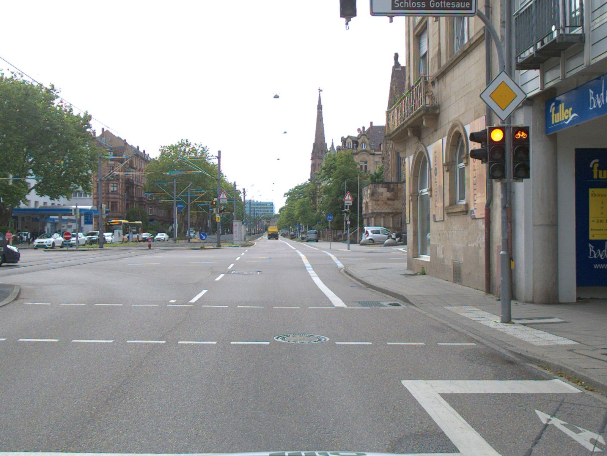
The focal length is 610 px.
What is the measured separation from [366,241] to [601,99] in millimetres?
52487

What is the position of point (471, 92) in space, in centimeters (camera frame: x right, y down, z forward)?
(406, -314, 1496)

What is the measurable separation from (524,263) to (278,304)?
5.05 meters

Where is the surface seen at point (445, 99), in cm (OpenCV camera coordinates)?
(394, -339, 1713)

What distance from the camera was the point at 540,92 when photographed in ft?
39.3

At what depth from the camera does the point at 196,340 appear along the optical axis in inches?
324

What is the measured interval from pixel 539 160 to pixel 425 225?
895 centimetres

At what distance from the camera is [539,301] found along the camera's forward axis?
12.3m

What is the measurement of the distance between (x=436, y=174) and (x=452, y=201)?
155 centimetres

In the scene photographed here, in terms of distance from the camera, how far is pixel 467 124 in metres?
15.2

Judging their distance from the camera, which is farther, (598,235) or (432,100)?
(432,100)

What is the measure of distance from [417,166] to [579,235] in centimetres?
886

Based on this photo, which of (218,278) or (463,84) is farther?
(218,278)

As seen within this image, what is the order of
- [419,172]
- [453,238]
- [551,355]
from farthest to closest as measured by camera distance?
[419,172] → [453,238] → [551,355]

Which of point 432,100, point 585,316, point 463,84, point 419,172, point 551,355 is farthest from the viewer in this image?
point 419,172

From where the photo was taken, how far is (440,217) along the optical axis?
17.8m

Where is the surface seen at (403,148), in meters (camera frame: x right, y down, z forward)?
(3.64, -2.77, 22.44)

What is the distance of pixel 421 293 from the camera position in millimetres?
13724

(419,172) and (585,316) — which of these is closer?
(585,316)

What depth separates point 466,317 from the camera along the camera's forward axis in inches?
420

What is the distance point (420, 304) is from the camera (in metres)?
12.6

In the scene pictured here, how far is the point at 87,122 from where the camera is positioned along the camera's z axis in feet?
259

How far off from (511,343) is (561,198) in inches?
203
